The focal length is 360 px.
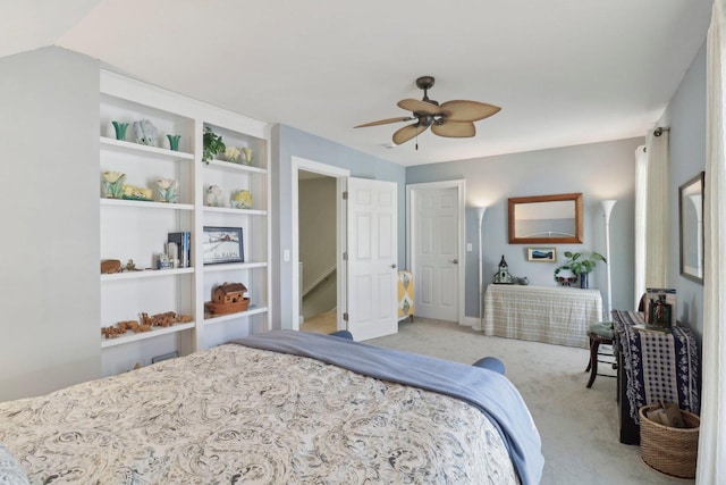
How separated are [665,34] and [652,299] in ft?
5.17

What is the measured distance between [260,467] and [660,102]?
388 centimetres

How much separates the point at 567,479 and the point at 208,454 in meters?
1.87

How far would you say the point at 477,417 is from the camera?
4.27 ft

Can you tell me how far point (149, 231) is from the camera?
115 inches

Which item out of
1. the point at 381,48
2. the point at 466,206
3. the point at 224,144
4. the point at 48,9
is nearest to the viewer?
the point at 48,9

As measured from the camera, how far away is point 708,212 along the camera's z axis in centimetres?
164

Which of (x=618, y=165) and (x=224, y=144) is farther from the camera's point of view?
(x=618, y=165)

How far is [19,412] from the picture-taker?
1350 mm

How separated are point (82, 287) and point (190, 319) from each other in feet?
2.97

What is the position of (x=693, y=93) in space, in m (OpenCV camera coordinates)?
(2.10, -0.94, 2.31)

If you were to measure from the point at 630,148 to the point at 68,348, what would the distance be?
5435 millimetres

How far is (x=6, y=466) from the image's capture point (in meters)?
0.82

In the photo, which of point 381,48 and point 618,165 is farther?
point 618,165

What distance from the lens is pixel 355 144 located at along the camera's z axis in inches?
171

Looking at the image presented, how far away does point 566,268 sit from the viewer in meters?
4.48

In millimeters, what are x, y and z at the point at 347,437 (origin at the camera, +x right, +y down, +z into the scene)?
(-49, 619, 1155)

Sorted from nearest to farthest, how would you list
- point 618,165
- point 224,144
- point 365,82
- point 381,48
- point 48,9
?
point 48,9, point 381,48, point 365,82, point 224,144, point 618,165

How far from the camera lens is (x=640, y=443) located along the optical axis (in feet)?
7.13

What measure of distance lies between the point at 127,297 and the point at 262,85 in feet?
6.25

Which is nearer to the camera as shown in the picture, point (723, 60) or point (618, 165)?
point (723, 60)

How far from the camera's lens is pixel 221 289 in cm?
328

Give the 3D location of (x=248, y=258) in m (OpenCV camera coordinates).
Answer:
(-1.15, 0.16, 3.68)
